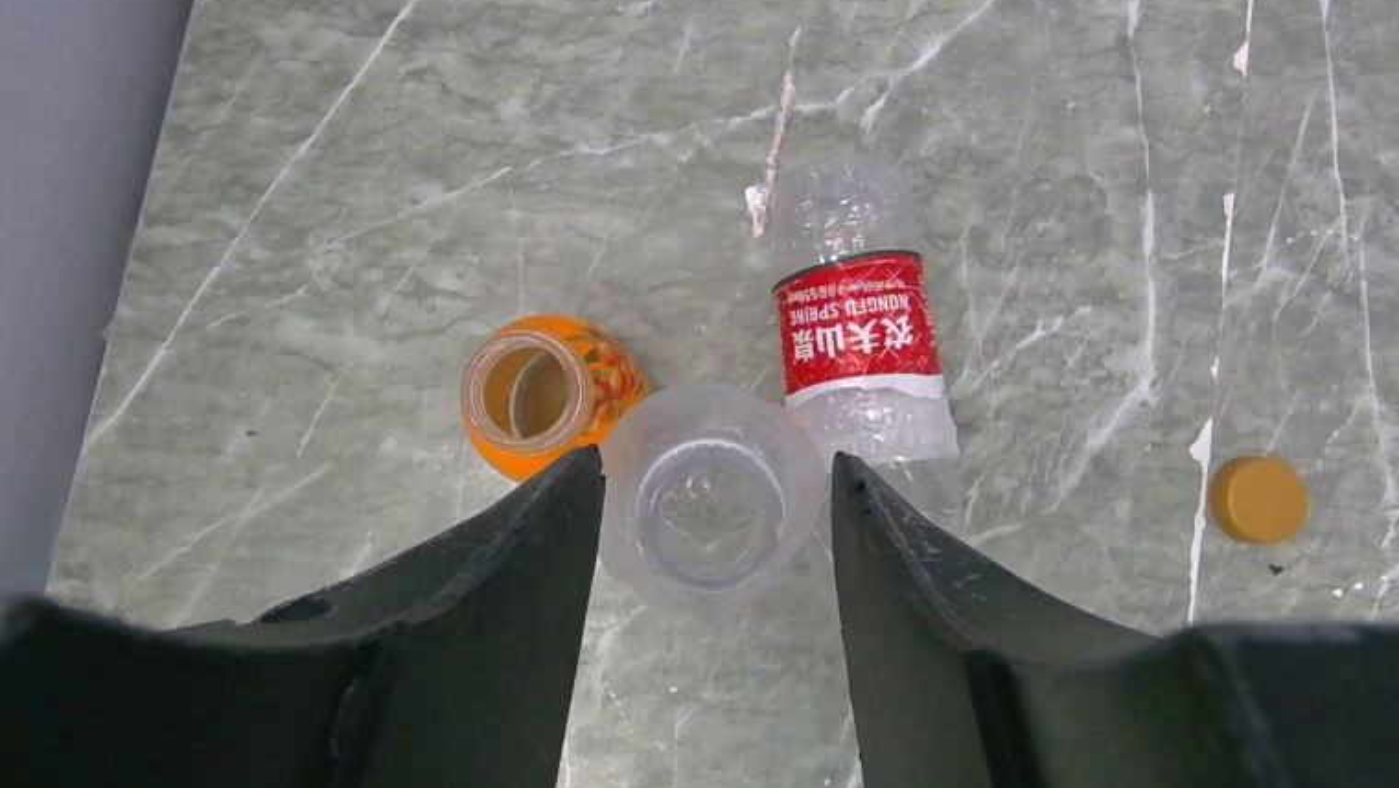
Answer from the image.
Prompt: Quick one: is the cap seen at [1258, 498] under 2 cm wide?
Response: no

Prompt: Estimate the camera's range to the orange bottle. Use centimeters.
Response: It's about 25.9 cm away.

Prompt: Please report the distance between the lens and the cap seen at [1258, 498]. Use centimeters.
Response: The depth is 35.8 cm.

